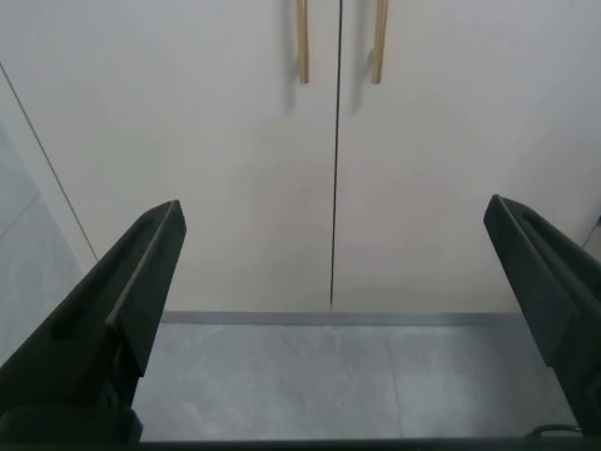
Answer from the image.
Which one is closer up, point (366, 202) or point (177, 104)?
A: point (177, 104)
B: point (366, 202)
A: point (177, 104)
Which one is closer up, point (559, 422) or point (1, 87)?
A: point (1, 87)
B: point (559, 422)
A: point (1, 87)
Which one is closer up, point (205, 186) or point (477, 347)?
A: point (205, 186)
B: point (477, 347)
A: point (205, 186)
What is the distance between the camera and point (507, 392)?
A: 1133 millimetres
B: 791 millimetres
B: 791 millimetres
